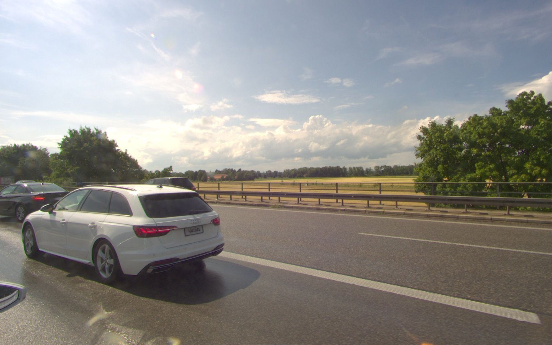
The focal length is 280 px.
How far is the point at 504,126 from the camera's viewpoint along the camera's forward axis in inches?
587

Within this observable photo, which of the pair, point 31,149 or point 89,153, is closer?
point 89,153

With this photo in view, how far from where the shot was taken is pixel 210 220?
4407mm

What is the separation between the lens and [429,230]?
8.39 m

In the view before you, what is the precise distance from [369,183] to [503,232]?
6.84 meters

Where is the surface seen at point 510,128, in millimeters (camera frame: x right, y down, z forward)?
(12533, -2537, 15095)

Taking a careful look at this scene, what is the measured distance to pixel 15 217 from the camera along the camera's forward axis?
1154 centimetres

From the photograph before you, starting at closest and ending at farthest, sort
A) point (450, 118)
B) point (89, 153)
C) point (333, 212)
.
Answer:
point (333, 212) → point (450, 118) → point (89, 153)

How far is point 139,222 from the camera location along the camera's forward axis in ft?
12.8

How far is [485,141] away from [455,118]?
3.14 metres

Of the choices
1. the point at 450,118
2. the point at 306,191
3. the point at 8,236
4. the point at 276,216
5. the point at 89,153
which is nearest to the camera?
the point at 8,236

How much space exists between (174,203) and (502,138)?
58.3 ft

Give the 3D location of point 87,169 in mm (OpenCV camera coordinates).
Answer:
(-27334, -1134, 40803)

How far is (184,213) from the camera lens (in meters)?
4.23

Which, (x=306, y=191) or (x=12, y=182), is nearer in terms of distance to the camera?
(x=306, y=191)

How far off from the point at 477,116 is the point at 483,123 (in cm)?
155

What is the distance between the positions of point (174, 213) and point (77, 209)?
178 centimetres

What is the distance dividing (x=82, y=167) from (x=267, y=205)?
38.0 meters

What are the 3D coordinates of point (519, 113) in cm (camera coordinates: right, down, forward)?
(1388, -350, 1608)

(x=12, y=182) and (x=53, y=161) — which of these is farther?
(x=12, y=182)

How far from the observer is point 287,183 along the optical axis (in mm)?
17536

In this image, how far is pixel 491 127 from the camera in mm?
15737

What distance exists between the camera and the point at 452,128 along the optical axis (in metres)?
18.3
